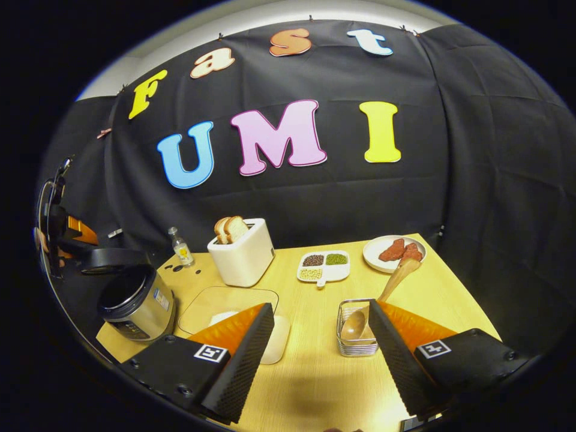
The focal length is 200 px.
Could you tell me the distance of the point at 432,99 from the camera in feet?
1.80

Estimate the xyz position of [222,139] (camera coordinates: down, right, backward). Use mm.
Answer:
(-350, -279, -703)

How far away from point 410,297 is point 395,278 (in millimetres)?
169

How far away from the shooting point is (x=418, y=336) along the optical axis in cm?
6.6

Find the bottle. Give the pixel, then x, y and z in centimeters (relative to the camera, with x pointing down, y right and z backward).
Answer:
(179, 246), at (13.0, -43.8, -67.5)

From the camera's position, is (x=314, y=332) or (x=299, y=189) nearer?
(x=314, y=332)

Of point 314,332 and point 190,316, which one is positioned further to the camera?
point 190,316

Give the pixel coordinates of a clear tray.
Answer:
(221, 303)

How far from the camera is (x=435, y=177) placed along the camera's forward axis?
2.233ft

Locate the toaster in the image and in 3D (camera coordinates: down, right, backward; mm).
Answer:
(242, 255), at (118, -126, -500)

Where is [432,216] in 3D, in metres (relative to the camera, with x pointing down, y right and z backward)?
(-0.003, 0.689, -0.743)

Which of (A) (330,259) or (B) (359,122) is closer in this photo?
(A) (330,259)

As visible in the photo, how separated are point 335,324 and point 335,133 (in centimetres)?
71.4

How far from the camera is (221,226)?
0.53 metres

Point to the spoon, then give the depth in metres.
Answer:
(353,325), 0.265 metres

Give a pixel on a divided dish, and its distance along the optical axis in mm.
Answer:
[323, 267], 542 mm

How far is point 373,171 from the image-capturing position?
27.82 inches

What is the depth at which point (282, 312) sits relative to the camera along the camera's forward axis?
1.329ft

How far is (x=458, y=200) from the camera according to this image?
623 mm

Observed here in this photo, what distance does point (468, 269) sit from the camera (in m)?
0.57

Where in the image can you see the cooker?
(136, 299)

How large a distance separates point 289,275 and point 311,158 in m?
0.49

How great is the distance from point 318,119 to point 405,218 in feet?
2.03
